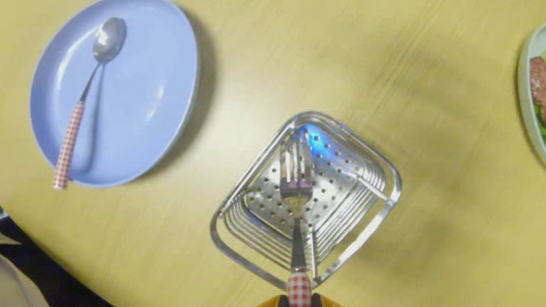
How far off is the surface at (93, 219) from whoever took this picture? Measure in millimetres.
297 mm.
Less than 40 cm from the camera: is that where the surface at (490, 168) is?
Yes.
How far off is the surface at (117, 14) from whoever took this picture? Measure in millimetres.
260 mm.
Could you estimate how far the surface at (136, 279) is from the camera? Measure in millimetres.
294 mm.
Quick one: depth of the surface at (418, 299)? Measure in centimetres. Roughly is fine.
25 cm.
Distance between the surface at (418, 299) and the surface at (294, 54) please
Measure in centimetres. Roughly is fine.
31 cm.
